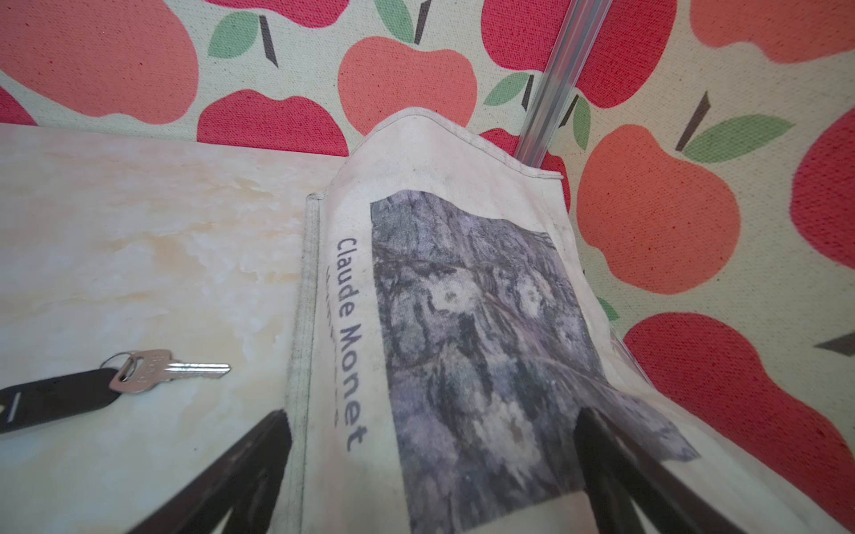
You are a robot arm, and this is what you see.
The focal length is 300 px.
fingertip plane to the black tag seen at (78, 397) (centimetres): 4
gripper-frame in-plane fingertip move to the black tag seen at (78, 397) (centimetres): 18 left, then 4 down
